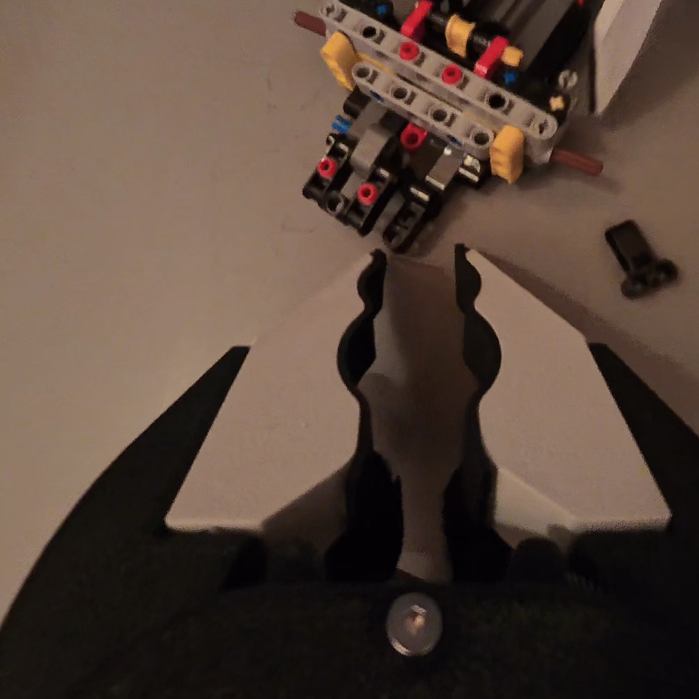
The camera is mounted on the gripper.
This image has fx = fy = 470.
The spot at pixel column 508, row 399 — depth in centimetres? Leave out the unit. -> 8.0
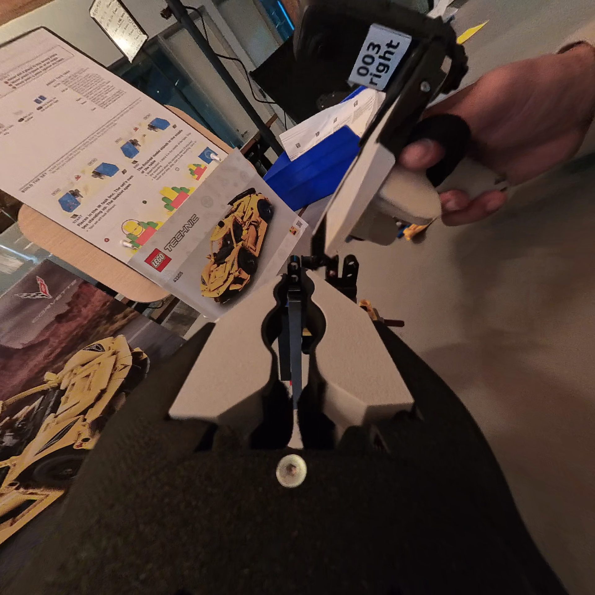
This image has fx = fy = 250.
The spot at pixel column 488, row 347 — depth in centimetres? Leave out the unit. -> 17.3
